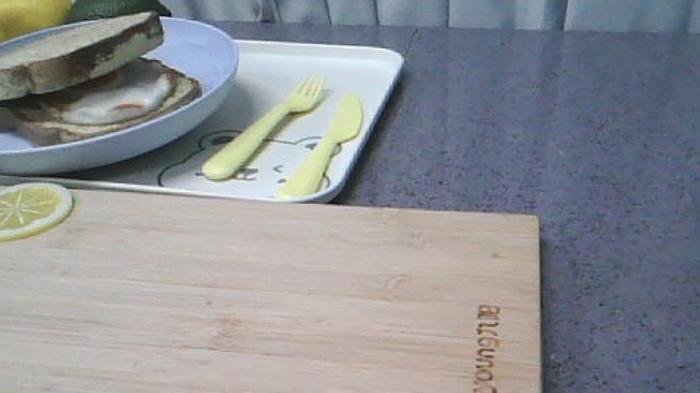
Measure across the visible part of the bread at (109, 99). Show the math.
True size ≈ 13.1 cm
Endpoints: (3, 128), (191, 77)
Size in the image = √((191 − 3)² + (128 − 77)²) = 195 px
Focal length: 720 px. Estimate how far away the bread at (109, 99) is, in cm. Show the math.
Distance from the camera = focal length × true size / size in the image = 720 × 13.1 / 195 = 48.4 cm
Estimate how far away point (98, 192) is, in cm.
43.8
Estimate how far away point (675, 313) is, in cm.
36.0
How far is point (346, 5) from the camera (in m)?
0.731
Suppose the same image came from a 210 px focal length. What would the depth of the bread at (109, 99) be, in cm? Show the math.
Distance from the camera = focal length × true size / size in the image = 210 × 13.1 / 195 = 14.1 cm
